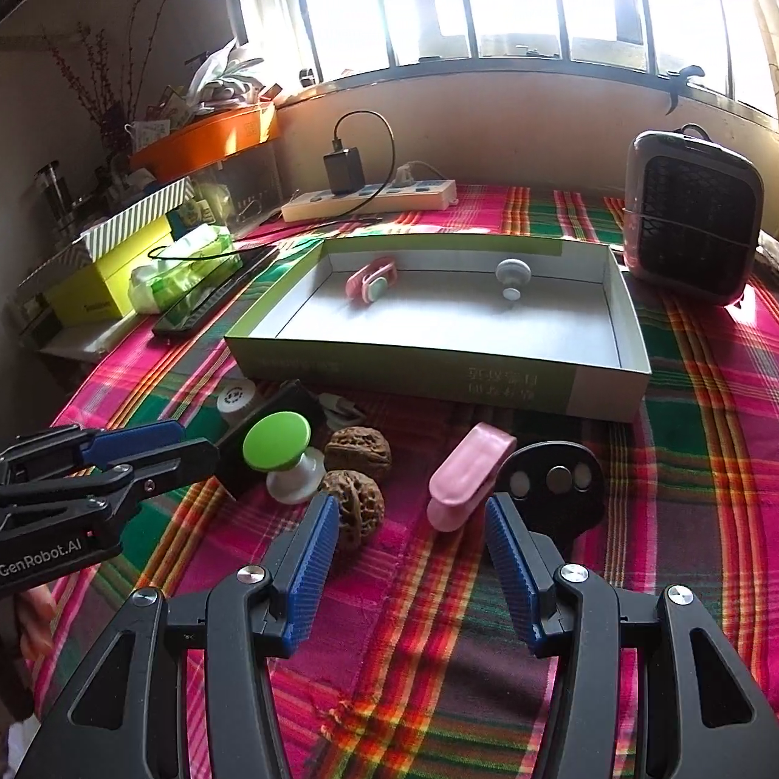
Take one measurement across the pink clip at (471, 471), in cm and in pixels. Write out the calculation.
Real size ≈ 4.9 cm
Edges: (430, 522), (504, 432)
Size in the image = √((504 − 430)² + (522 − 432)²) = 117 px
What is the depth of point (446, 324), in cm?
24.8
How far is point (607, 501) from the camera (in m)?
0.146
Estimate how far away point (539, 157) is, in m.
0.464
